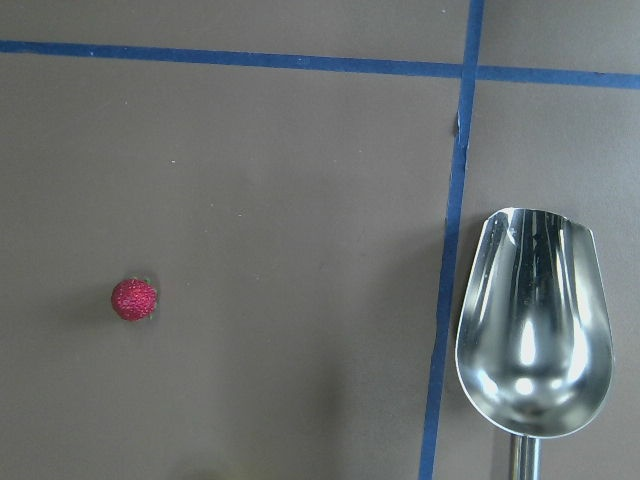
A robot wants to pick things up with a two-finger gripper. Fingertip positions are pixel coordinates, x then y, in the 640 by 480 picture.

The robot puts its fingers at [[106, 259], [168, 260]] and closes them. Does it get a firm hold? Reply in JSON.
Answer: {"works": false, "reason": "misses"}

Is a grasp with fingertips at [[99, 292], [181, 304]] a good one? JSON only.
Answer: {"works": true}

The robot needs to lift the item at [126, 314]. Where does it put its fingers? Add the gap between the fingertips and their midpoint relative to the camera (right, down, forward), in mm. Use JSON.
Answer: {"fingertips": [[129, 264], [150, 330]], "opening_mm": 53, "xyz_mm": [-139, 45, 354]}

